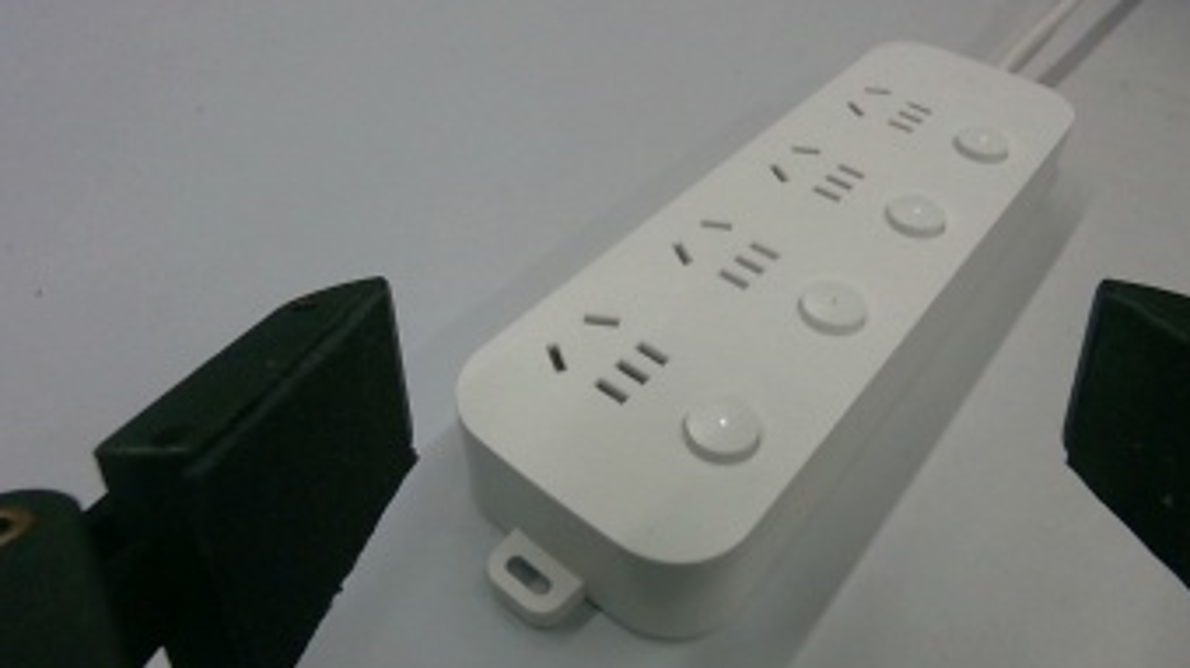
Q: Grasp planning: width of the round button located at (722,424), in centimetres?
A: 1.5cm.
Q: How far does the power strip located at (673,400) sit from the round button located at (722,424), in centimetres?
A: 1.2cm.
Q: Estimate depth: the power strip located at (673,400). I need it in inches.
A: 6.0in.
